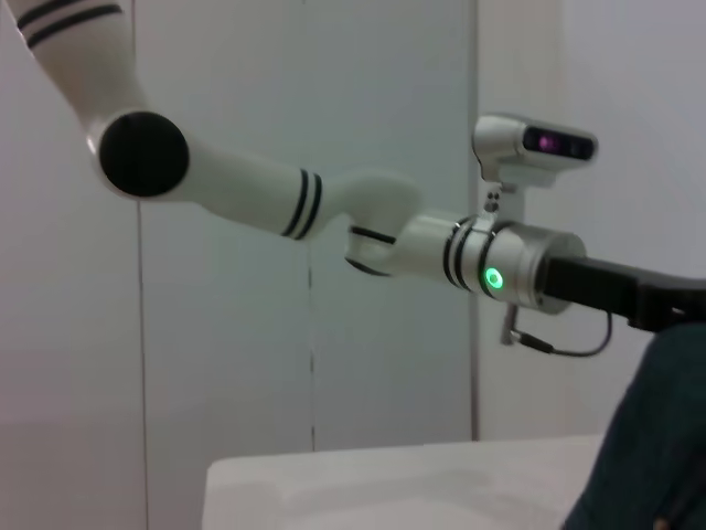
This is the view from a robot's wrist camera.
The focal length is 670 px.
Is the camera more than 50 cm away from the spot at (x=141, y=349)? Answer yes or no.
Yes.

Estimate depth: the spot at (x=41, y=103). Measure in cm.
Approx. 118.7 cm.

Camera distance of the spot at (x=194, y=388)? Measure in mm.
Approx. 1249 mm.

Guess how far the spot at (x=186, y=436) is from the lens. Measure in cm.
Approx. 125.5 cm.

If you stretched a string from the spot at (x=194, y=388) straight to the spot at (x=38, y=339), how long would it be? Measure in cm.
Approx. 29.5 cm.

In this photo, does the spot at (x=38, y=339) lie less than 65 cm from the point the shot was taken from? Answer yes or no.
No.

